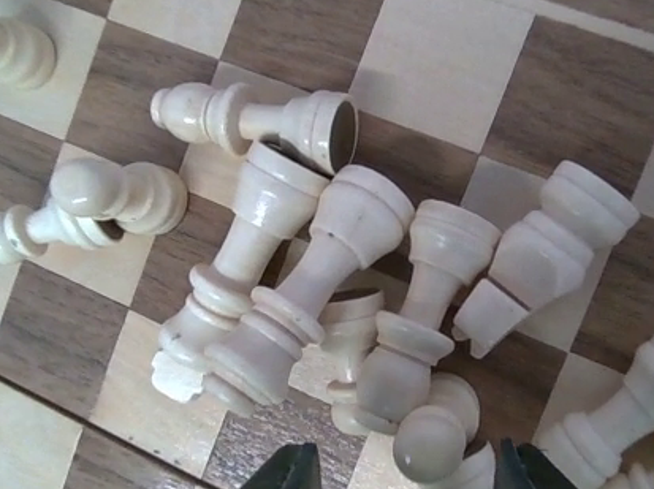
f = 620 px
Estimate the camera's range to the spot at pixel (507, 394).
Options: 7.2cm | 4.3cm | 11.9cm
11.9cm
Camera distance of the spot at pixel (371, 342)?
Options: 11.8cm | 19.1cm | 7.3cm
11.8cm
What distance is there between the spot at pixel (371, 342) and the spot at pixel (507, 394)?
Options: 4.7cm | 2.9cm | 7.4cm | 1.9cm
2.9cm
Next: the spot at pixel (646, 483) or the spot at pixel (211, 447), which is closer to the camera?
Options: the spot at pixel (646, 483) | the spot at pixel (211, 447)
the spot at pixel (646, 483)
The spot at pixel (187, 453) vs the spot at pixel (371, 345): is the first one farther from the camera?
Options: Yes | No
Yes
